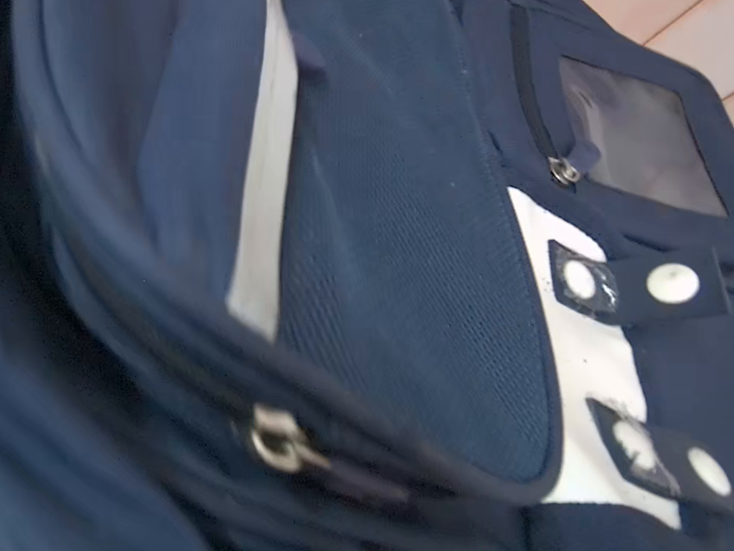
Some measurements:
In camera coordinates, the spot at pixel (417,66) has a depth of 167mm.
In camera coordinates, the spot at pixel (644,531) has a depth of 166mm.
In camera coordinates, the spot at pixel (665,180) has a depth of 278mm.
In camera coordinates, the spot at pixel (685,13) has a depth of 444mm.
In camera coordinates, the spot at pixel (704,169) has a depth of 301mm.
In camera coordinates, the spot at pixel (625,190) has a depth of 255mm.
